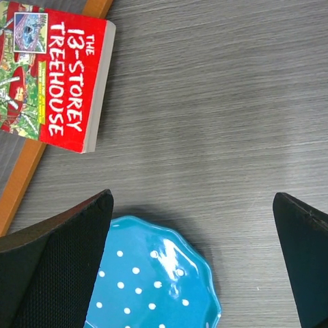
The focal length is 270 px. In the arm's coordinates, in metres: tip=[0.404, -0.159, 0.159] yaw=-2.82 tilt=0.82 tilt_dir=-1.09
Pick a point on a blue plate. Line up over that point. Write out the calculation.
Blue plate: pixel (153, 287)
Spot straight below the gripper: (219, 172)
Offset right in the picture ≈ -0.077 m
Offset up in the picture ≈ -0.135 m
Picture right, in the arm's axes = (cos(yaw), sin(yaw)) = (cos(-2.82), sin(-2.82)) = (-0.949, -0.316)
Picture up, in the arm's axes = (-sin(yaw), cos(yaw)) = (0.316, -0.949)
Move = offset right * picture right + offset up * picture up = -0.077 * (-0.949, -0.316) + (-0.135) * (0.316, -0.949) = (0.030, 0.152) m
Target = tip + move = (0.404, -0.159) + (0.030, 0.152) = (0.434, -0.007) m
Distance to move = sqrt(0.030^2 + 0.152^2) = 0.155 m
Lined up to begin with (within 0.02 m)? 0.155 >= 0.02, so no
